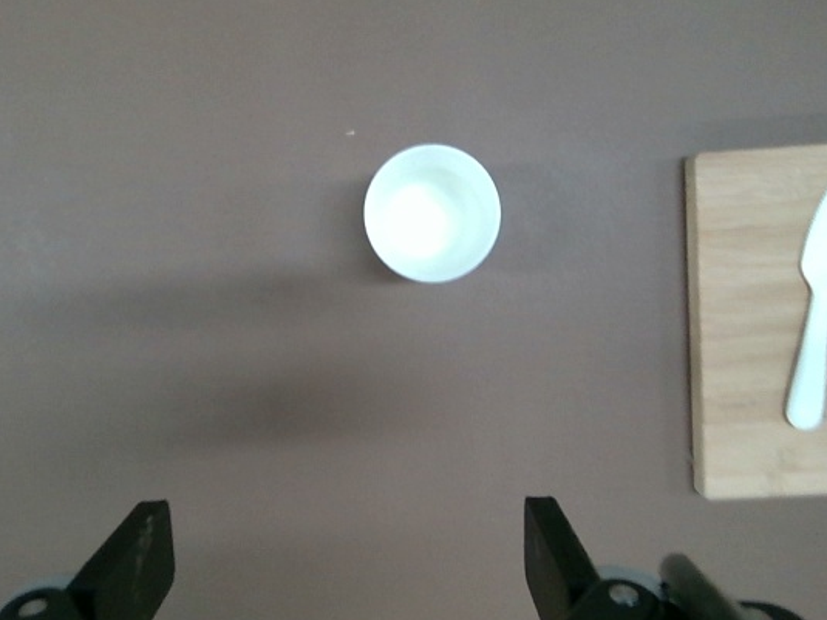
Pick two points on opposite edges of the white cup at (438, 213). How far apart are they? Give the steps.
Actual span ~ 8.0 cm
Edges: (364, 213), (500, 213)
Span in pixels = 500 - 364 = 136 px
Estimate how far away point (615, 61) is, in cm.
40.4
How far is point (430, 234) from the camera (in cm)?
40.6
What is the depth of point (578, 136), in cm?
40.8
